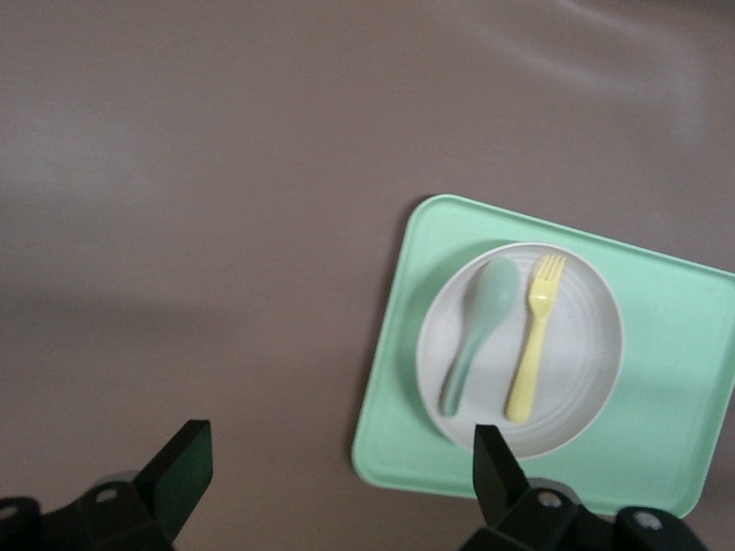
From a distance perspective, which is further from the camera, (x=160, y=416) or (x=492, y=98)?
(x=492, y=98)

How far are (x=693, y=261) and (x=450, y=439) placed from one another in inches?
11.98

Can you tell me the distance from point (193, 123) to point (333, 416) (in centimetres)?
26.7

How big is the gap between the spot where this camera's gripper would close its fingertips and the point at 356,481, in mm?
266

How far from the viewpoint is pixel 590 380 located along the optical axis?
41.7 cm

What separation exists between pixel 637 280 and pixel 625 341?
0.200ft

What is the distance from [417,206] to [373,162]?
0.172 ft

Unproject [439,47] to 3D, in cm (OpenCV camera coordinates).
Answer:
(5.7, -19.6, 37.2)

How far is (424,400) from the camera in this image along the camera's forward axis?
381mm

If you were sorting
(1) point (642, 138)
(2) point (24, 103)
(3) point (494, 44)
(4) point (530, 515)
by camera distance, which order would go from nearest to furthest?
(4) point (530, 515) → (2) point (24, 103) → (3) point (494, 44) → (1) point (642, 138)

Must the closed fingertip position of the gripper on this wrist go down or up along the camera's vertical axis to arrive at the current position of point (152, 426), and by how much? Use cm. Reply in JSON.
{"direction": "down", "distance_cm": 5.7}

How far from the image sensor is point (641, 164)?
0.420 metres

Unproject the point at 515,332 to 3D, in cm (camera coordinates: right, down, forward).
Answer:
(13.0, 4.7, 40.2)

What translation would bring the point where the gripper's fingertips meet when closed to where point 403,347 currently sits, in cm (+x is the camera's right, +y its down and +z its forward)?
(3.9, -0.4, 22.7)

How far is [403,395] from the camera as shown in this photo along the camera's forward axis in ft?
1.302

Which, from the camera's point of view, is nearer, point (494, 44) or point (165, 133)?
point (165, 133)

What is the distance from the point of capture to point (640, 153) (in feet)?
1.373

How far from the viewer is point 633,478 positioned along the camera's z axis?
0.457 m

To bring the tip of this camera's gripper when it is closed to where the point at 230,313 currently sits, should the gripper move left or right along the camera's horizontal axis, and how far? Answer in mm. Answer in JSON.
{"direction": "left", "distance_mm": 105}

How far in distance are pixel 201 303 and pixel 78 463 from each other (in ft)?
0.529

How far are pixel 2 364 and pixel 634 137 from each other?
570mm

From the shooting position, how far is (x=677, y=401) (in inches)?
17.99

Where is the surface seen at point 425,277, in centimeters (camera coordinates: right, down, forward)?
(4.7, -0.3, 38.8)

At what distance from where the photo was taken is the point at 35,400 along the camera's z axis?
1.124 feet

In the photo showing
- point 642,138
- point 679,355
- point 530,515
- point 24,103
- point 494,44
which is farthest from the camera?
point 679,355

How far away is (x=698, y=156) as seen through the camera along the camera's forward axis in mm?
431
